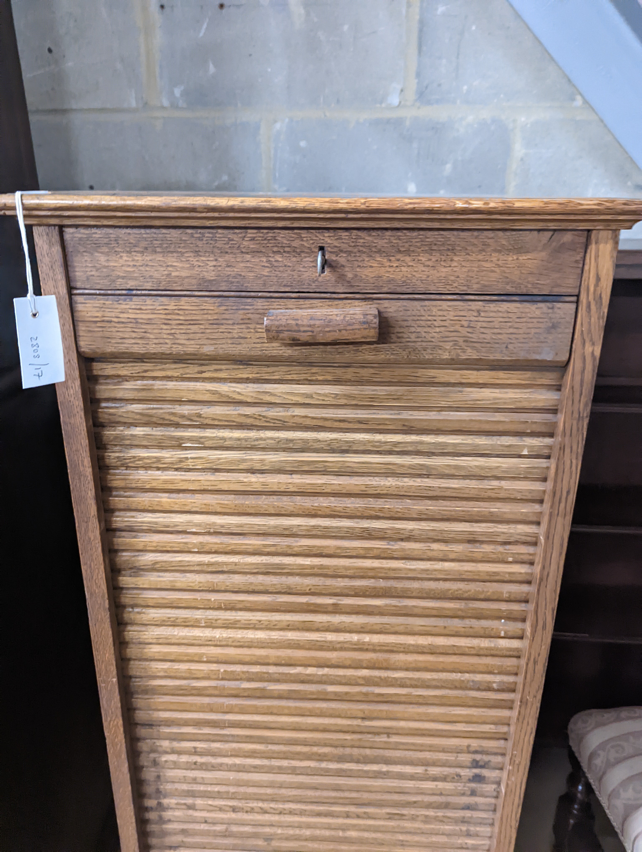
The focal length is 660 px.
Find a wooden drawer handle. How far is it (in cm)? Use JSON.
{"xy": [323, 325], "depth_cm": 47.1}
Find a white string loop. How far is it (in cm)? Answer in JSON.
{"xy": [24, 240], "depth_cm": 47.8}
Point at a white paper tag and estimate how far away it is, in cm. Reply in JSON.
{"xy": [39, 342], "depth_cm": 49.6}
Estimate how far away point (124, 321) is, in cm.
49.6
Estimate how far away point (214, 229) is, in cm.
47.3
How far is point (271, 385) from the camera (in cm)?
51.5
